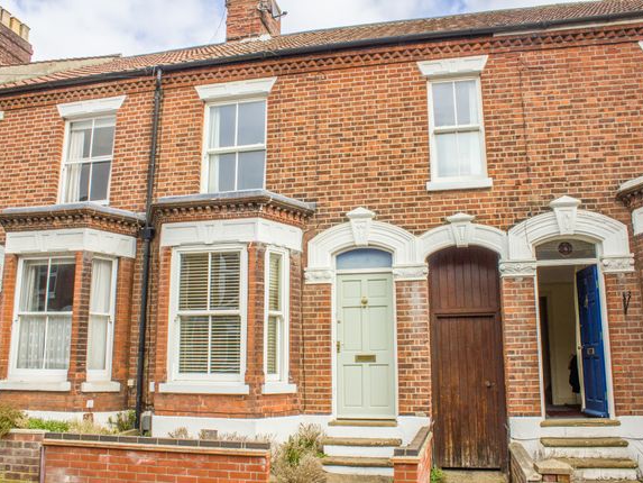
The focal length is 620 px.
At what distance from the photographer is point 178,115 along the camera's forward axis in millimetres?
10835

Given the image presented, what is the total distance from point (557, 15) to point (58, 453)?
35.0 ft

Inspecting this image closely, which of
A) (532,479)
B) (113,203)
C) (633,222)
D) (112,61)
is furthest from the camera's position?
(112,61)

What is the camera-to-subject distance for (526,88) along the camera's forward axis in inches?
376

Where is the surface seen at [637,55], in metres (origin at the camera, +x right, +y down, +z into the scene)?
(4.79, -2.81, 9.34)

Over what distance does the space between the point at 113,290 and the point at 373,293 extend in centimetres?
419

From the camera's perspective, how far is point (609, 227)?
28.8ft

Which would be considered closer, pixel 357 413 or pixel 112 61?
pixel 357 413

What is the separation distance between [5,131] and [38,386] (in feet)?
17.3

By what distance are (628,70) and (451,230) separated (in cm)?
364

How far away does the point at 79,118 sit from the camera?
11.5 metres

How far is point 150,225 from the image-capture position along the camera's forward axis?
10.2 metres

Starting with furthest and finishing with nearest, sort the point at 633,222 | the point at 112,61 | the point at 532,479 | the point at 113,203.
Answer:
the point at 112,61 → the point at 113,203 → the point at 633,222 → the point at 532,479

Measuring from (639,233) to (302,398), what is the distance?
533 centimetres

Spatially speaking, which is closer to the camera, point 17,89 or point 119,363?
point 119,363

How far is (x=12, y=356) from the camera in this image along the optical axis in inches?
372

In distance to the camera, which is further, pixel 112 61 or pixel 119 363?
pixel 112 61

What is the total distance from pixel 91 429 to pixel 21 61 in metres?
10.0

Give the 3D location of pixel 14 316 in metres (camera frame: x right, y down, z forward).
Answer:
(-4.78, 1.16, 9.55)

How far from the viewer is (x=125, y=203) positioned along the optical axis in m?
10.7

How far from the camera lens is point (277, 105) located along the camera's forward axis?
34.1 ft

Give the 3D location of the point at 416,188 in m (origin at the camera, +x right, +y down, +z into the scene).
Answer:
(1.47, -0.82, 9.51)

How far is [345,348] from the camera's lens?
368 inches
